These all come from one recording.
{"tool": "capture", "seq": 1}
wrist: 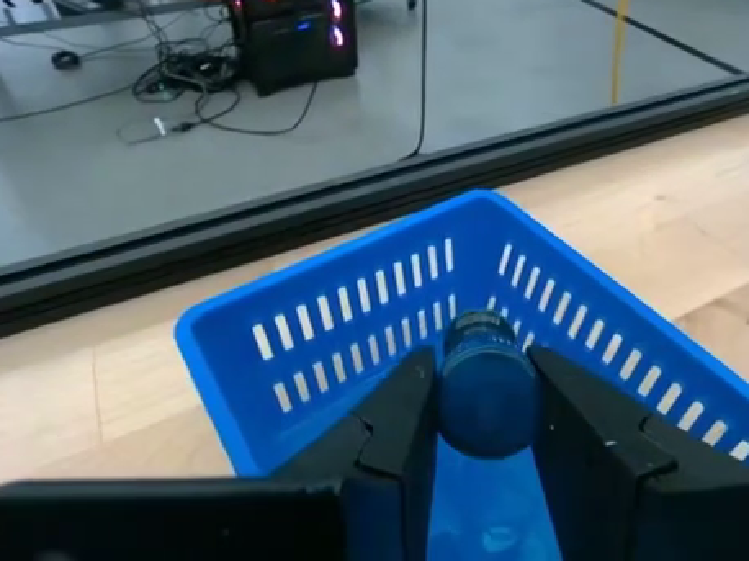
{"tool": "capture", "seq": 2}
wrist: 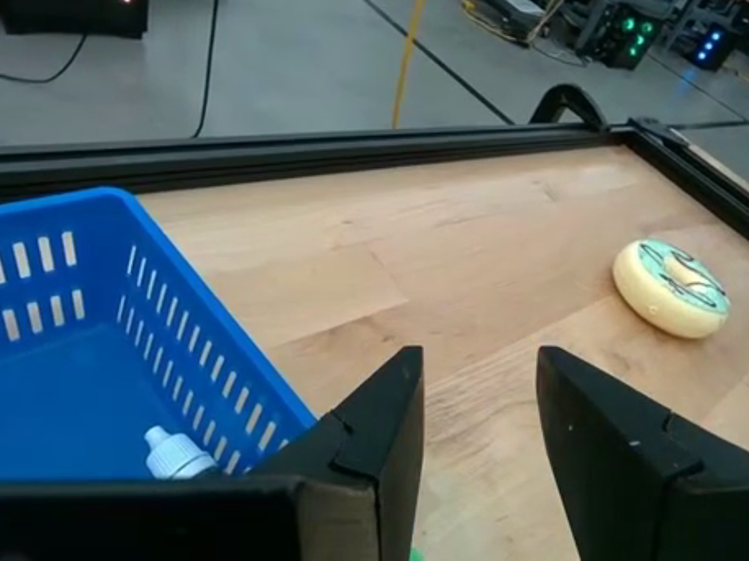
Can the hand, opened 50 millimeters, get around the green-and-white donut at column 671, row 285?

no

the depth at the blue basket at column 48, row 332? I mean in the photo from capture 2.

193 millimeters.

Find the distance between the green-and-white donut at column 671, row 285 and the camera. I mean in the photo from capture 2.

347 millimeters from the camera.

